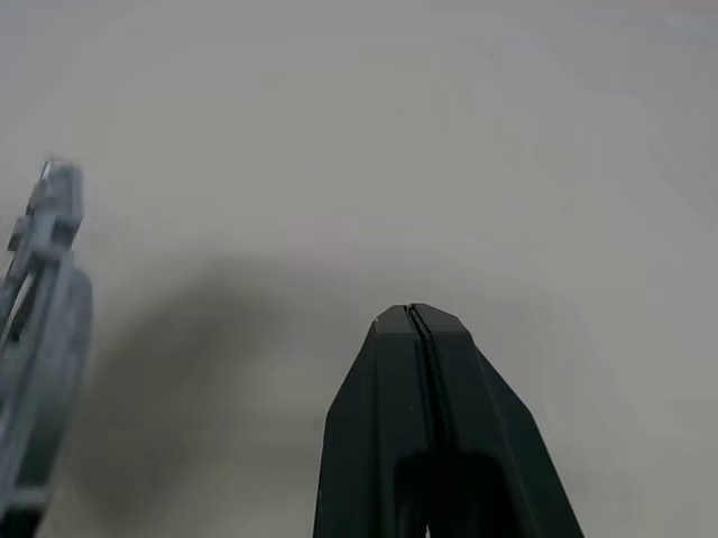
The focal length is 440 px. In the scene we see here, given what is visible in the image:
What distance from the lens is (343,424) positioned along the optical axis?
2.42 inches

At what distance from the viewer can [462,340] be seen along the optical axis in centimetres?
7.1

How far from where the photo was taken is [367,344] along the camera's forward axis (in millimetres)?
73

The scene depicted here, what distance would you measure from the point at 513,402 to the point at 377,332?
0.91 inches

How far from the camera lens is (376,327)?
75mm

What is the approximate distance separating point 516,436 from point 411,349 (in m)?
0.02

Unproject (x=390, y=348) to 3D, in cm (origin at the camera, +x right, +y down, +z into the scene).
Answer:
(0.6, 1.3, 7.0)

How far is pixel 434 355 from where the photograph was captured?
0.228 ft

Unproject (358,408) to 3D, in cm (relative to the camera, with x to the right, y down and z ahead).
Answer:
(0.1, 2.0, 6.3)

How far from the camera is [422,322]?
0.256 ft

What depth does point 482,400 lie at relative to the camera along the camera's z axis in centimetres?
6.3

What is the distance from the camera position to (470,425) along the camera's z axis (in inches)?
2.38

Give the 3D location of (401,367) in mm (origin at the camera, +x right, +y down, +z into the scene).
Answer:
(7, 15, 67)

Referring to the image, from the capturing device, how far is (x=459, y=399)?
6.3cm
